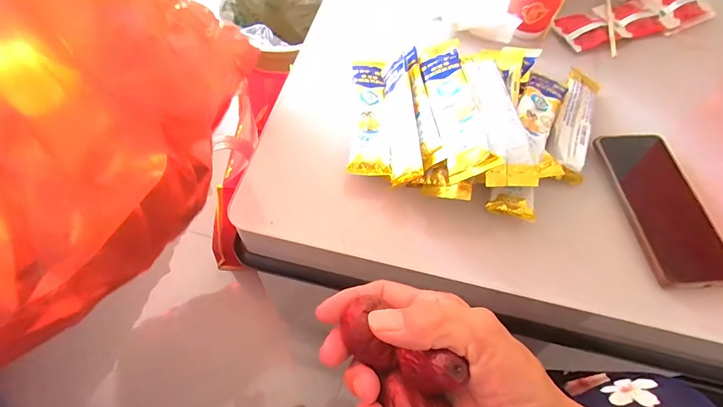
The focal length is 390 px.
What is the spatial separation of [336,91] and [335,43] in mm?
89

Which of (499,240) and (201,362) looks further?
(201,362)

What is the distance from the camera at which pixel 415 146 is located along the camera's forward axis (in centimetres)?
35.2

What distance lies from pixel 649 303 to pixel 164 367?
3.793 ft

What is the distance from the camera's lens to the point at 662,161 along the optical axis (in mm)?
421

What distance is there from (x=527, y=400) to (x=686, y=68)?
2.206 feet

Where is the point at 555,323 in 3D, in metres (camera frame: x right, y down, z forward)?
(0.186, 0.115, 0.374)

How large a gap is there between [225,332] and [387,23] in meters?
0.993

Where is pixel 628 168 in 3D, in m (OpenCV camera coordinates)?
(0.328, -0.043, 0.479)

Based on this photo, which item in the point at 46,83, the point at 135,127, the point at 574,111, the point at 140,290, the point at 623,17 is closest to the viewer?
the point at 46,83

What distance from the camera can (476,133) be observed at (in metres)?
0.333

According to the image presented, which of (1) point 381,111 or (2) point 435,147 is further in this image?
(1) point 381,111

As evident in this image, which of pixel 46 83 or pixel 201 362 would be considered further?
pixel 201 362

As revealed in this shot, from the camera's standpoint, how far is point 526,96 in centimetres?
39.5

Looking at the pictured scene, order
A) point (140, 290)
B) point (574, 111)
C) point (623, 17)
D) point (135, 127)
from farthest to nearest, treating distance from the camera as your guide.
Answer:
point (140, 290) → point (623, 17) → point (574, 111) → point (135, 127)

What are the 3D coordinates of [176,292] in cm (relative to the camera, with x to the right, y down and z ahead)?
(-53.4, 25.5, 111.6)

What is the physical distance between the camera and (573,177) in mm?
383

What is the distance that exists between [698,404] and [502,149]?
0.218m

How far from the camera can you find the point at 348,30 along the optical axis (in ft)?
1.616

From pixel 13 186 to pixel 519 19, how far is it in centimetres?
55.5

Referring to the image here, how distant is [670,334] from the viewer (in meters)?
0.336

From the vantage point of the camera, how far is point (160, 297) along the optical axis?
110.0 centimetres

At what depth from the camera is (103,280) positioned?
0.362m
